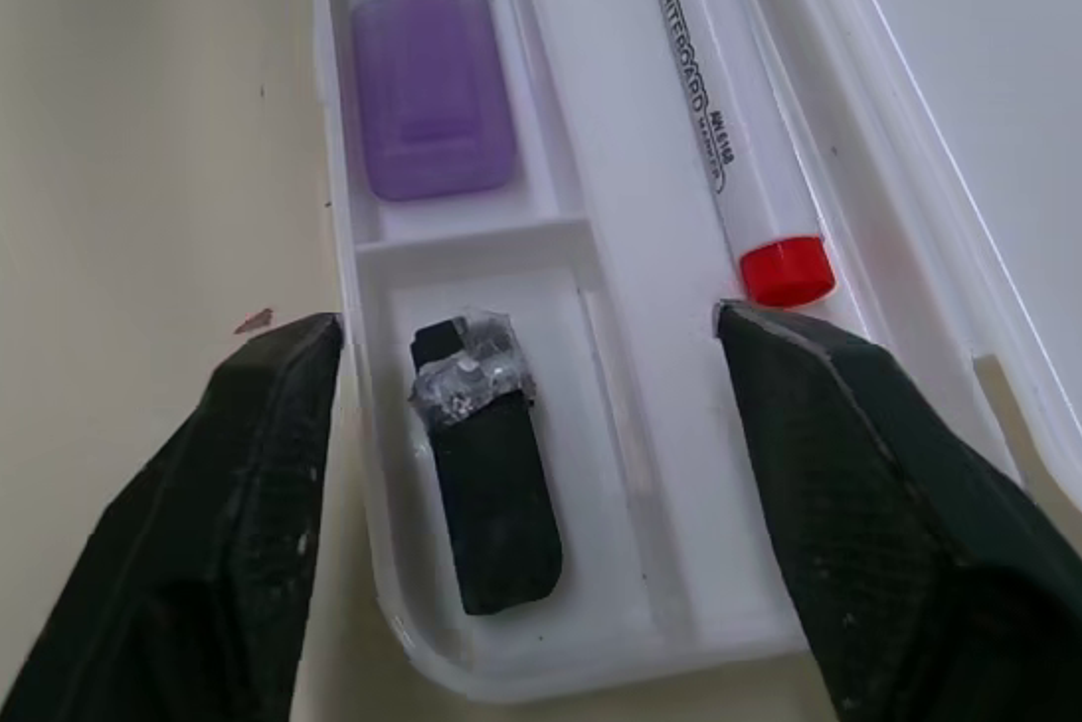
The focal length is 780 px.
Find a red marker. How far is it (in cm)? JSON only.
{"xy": [709, 52], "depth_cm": 13.9}
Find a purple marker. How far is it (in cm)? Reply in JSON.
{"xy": [422, 12], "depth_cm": 14.1}
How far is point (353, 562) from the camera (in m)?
0.12
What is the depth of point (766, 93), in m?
0.14
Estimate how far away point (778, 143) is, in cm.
13.2
